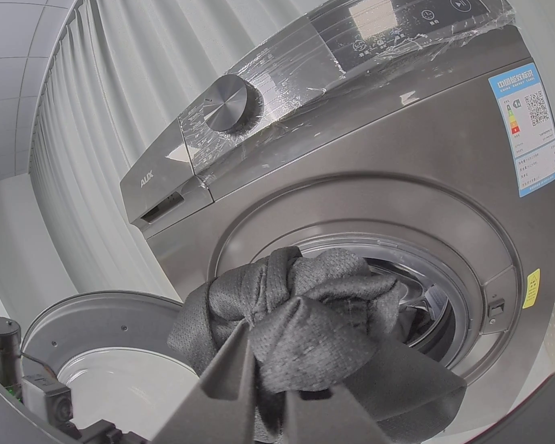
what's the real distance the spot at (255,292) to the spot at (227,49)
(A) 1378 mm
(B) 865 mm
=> B
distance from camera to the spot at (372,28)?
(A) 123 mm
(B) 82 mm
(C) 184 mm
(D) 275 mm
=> A
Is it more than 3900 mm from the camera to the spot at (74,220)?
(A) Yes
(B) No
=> B
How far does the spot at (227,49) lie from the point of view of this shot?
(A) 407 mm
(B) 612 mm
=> B
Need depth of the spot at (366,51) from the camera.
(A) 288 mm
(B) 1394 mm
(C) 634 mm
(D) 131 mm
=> D
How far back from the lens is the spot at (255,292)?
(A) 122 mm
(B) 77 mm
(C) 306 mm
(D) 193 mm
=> B
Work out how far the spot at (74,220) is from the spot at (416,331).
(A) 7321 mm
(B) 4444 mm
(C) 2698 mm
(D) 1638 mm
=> C
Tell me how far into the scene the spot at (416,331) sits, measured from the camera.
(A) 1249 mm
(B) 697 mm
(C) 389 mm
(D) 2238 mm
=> C
